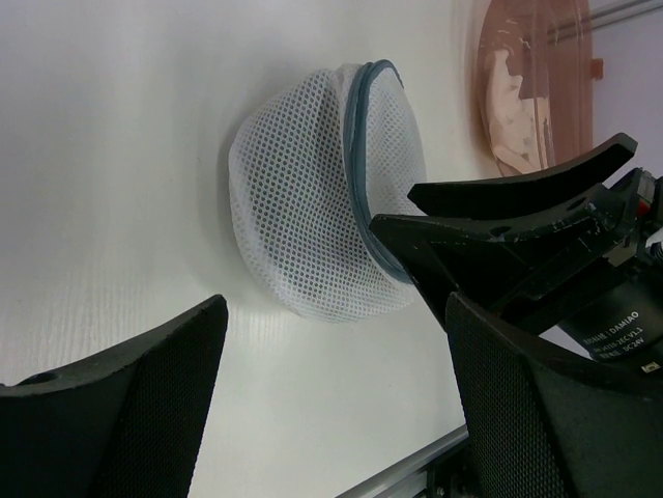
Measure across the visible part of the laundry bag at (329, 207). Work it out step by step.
Physical span ~ 17.9 cm
Edges: (314, 73), (343, 320)
Apparent span = sqrt((343 - 314)**2 + (320 - 73)**2) = 249 px
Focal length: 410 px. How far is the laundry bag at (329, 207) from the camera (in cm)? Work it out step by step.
Distance from the camera = focal length * physical span / apparent span = 410 * 17.9 / 249 = 29.5 cm
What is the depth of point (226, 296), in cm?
30.1
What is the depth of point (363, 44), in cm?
42.1
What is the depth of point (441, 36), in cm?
54.7
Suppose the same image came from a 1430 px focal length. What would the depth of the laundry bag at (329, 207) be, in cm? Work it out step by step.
Distance from the camera = focal length * physical span / apparent span = 1430 * 17.9 / 249 = 102.8 cm
